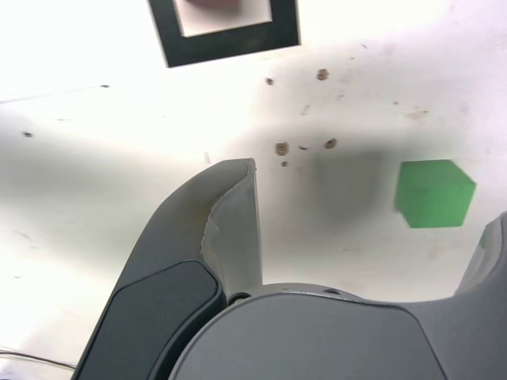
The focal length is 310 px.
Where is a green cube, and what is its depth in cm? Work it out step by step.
Position in the image: (434, 193)
Endpoints: (396, 193), (473, 193)
Apparent size = 473 - 396 = 77 px
Physical size ≈ 5.8 cm
Depth = focal length * physical size / apparent size = 310 * 5.8 / 77 = 23.4 cm
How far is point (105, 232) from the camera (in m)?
0.319
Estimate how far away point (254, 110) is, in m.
0.240
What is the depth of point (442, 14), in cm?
19.8
